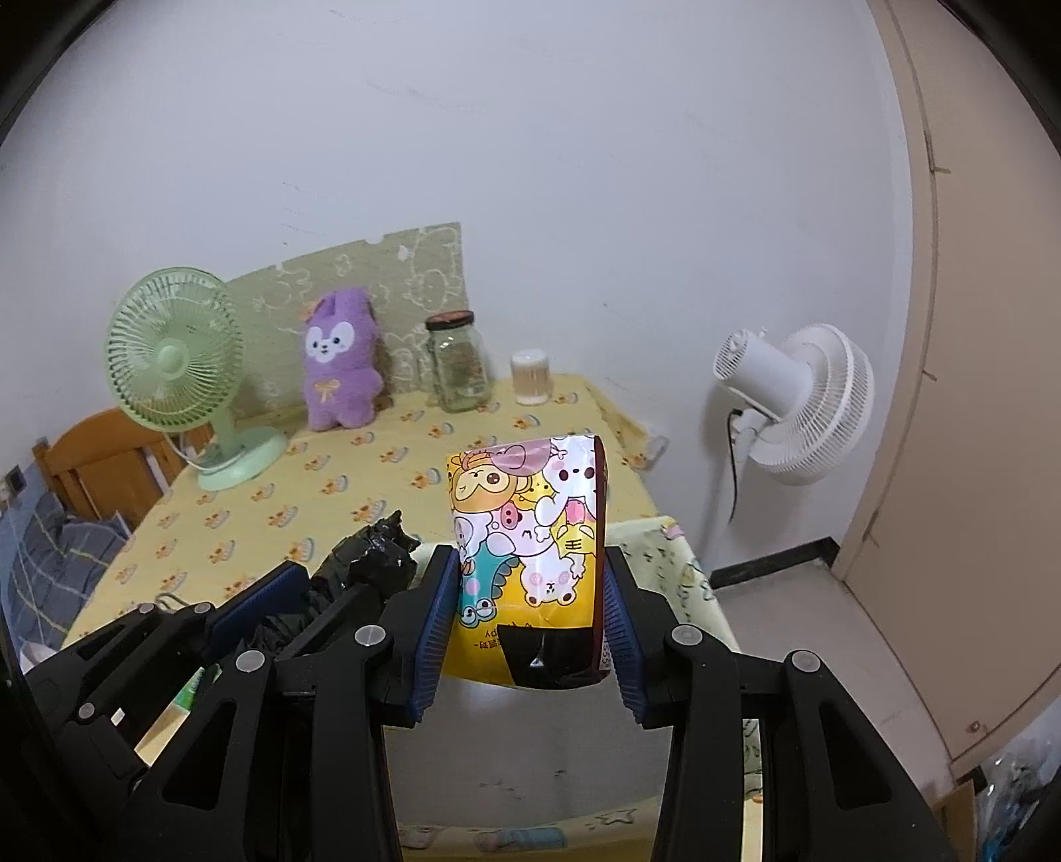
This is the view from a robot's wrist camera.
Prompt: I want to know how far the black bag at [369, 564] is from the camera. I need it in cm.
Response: approx. 13.4 cm

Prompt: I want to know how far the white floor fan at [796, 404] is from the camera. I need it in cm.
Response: approx. 54.0 cm

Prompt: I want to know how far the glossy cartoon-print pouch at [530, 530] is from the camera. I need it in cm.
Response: approx. 11.0 cm

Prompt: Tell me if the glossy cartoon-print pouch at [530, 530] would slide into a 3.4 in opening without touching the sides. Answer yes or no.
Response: yes

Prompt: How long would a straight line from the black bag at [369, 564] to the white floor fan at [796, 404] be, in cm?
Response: approx. 63.9 cm

